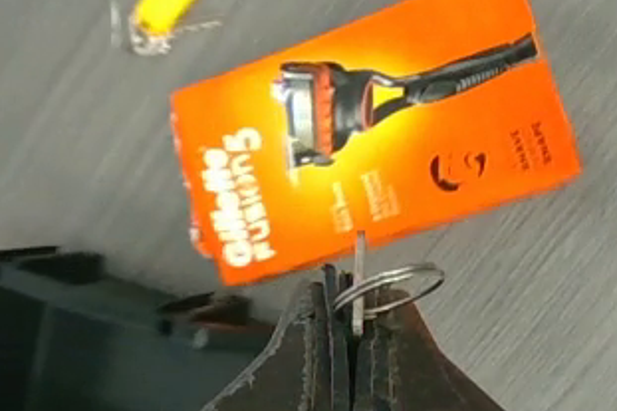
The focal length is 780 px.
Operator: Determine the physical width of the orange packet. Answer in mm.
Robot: 99
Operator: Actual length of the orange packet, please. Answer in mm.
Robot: 177
